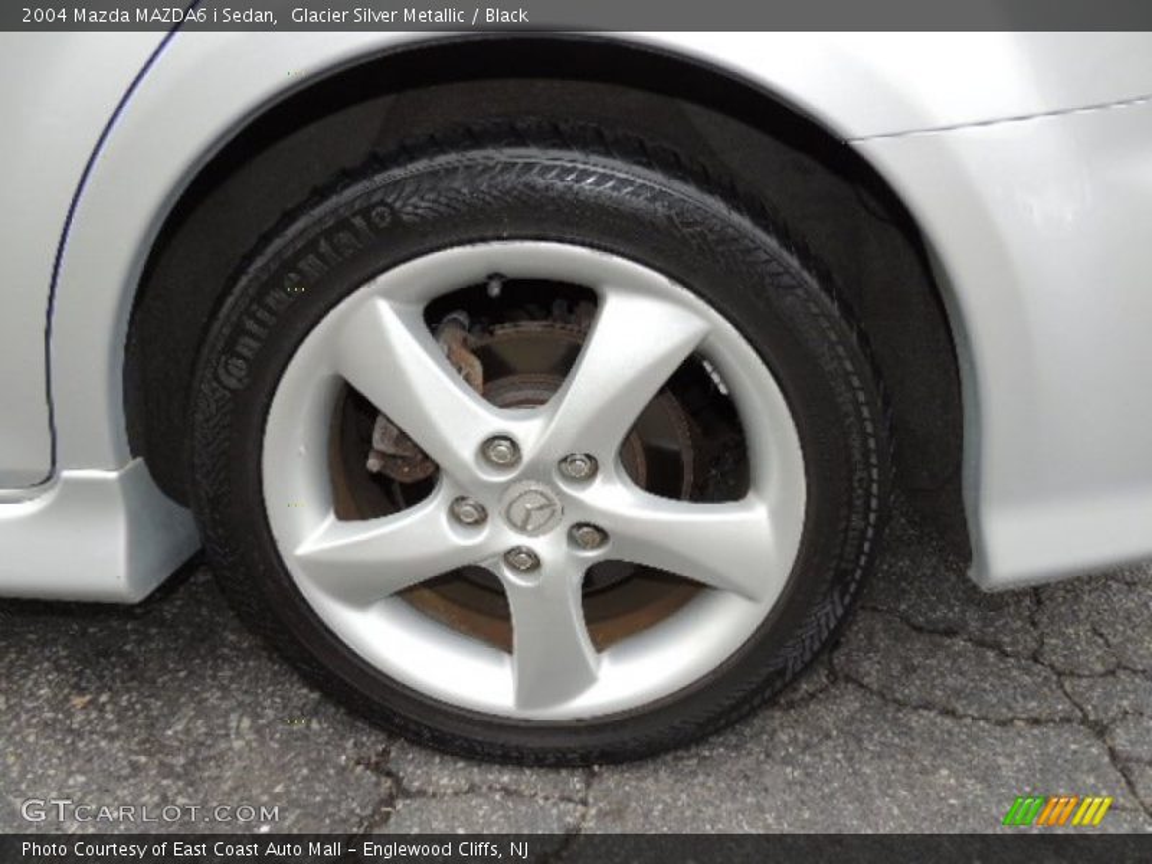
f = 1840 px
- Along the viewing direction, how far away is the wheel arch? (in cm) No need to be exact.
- About 154 centimeters.
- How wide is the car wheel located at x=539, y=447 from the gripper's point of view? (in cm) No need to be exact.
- The car wheel located at x=539, y=447: about 60 centimeters.
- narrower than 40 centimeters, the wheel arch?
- No.
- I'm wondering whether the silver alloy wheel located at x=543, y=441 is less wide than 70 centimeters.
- Yes.
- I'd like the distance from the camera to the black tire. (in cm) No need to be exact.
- Somewhere near 148 centimeters.
